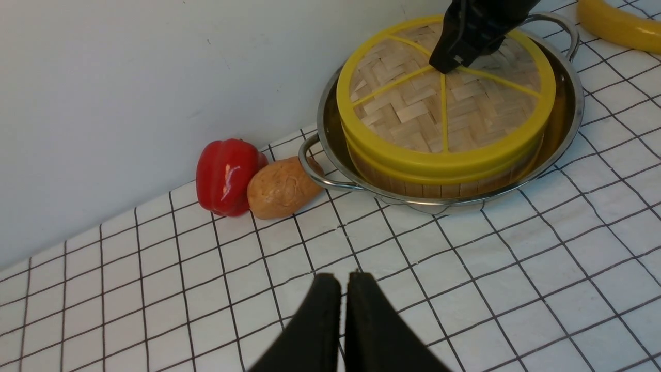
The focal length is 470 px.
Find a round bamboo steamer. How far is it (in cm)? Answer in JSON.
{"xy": [444, 130], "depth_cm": 44.3}
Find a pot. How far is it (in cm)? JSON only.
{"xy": [565, 118], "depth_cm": 45.9}
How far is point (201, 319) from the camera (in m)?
0.48
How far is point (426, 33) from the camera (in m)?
0.52
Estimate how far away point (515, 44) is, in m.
0.48
